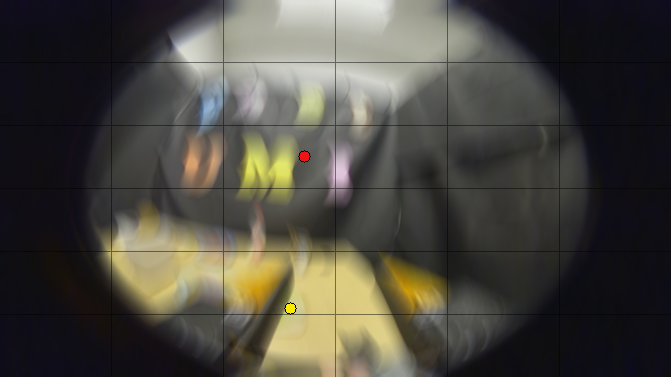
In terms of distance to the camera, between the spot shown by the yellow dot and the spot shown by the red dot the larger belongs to the spot shown by the red dot.
